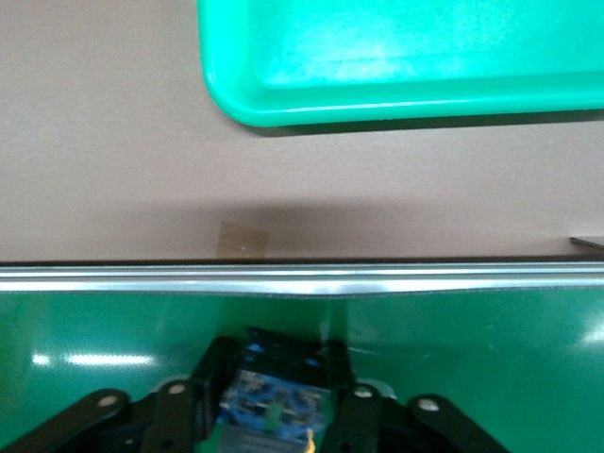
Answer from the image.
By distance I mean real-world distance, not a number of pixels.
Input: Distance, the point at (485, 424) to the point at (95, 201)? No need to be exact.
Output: about 23 cm
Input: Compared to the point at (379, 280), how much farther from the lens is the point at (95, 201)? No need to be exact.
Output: about 8 cm
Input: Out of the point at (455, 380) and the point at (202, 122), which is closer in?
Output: the point at (455, 380)
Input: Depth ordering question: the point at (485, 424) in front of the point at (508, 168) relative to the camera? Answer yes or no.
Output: yes
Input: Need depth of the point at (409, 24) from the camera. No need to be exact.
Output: about 19 cm
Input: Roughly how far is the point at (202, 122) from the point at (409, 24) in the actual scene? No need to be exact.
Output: about 12 cm
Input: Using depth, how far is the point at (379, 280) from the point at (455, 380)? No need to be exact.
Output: about 5 cm
